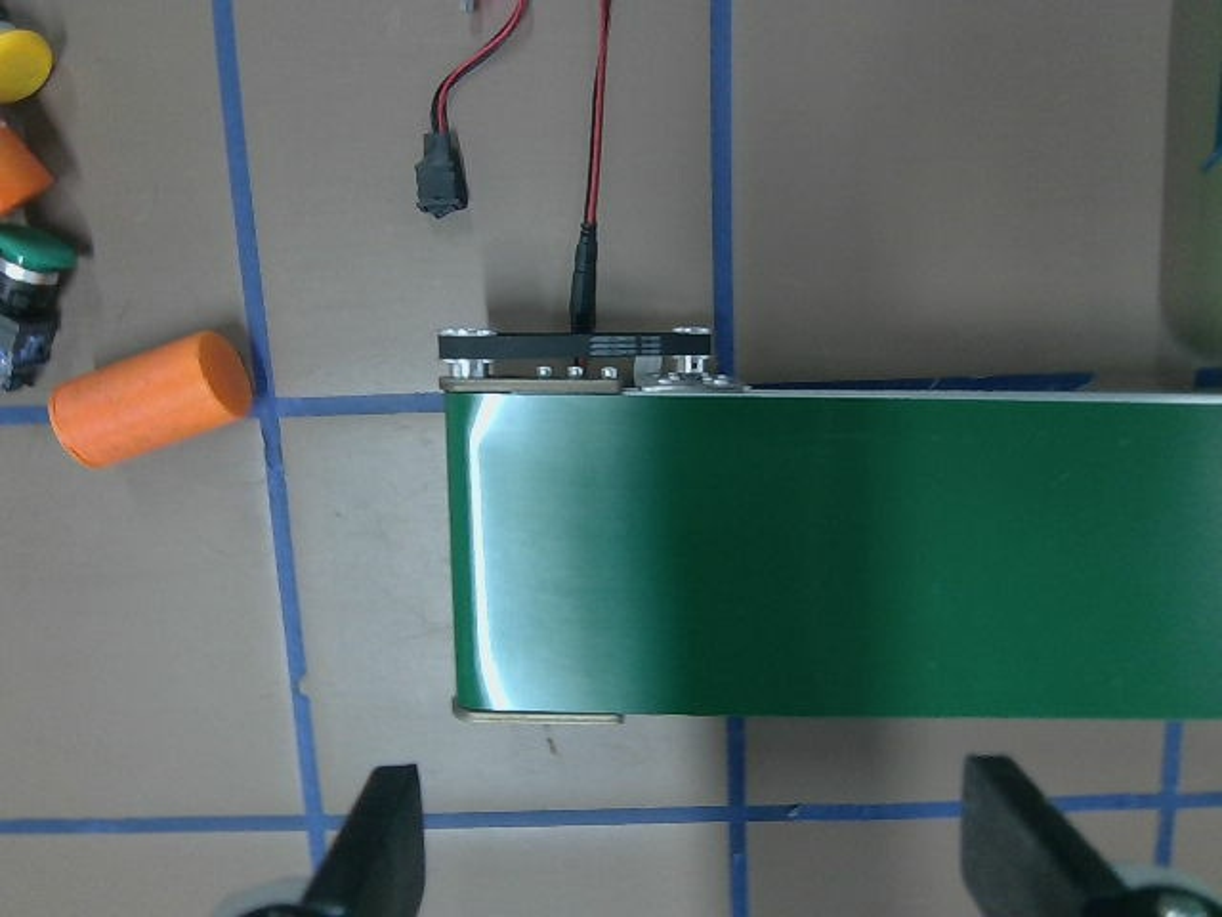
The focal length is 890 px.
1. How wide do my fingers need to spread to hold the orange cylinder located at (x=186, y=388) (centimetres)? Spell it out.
Five centimetres
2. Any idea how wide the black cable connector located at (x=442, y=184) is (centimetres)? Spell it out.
Two centimetres
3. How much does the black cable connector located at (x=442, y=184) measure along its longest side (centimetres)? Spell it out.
Four centimetres
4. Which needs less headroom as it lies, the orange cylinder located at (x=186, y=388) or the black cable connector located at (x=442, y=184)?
The black cable connector
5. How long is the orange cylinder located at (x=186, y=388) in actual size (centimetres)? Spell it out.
Nine centimetres
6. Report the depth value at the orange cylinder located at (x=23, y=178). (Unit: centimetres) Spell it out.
Forty-one centimetres
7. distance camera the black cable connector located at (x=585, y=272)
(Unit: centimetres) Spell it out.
Forty-four centimetres
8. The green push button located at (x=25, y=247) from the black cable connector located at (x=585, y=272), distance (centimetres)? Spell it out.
Twenty-seven centimetres
